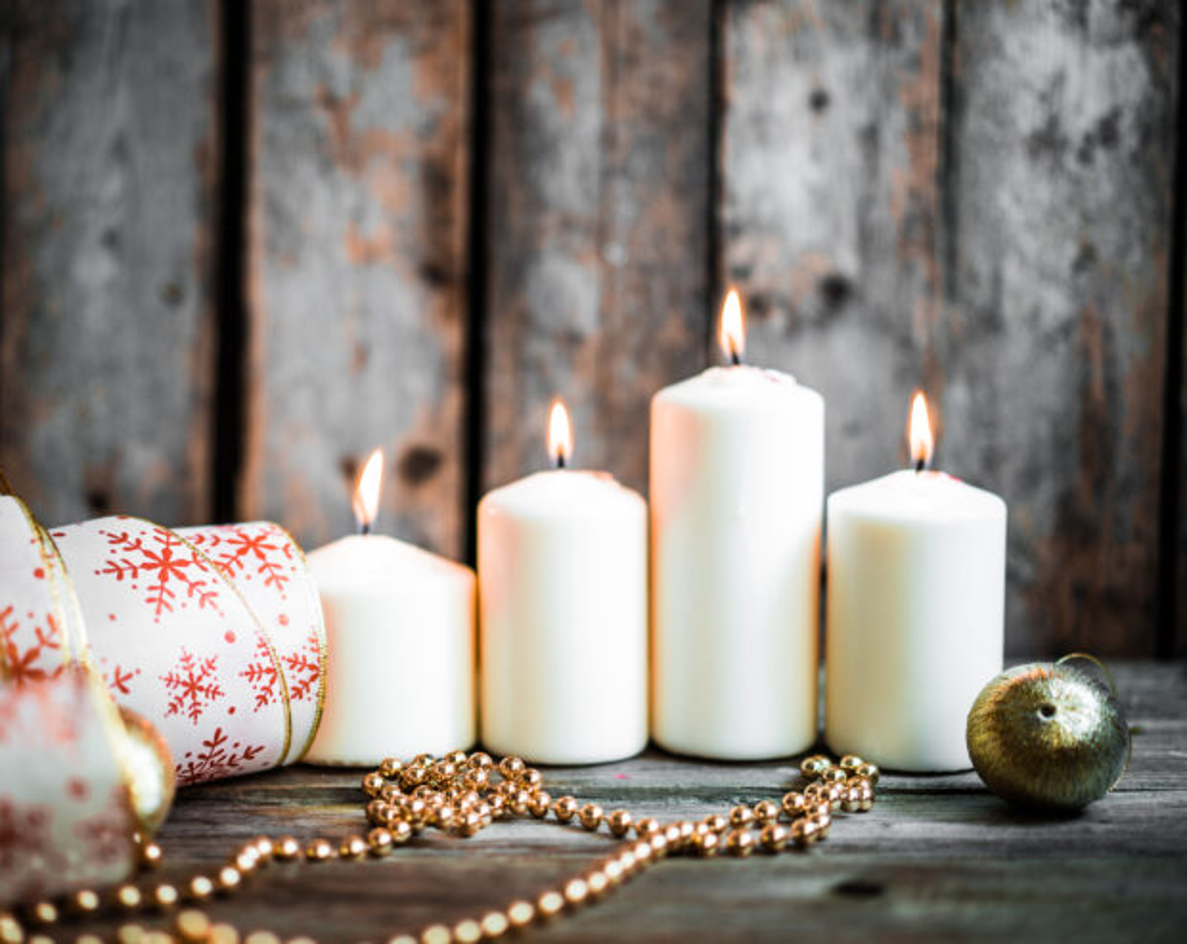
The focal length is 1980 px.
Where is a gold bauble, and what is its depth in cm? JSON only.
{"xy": [1048, 738], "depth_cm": 62.4}
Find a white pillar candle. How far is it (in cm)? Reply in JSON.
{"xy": [736, 560], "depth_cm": 68.9}
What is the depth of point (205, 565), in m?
0.66
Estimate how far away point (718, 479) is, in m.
0.69
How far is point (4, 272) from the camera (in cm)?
83.0
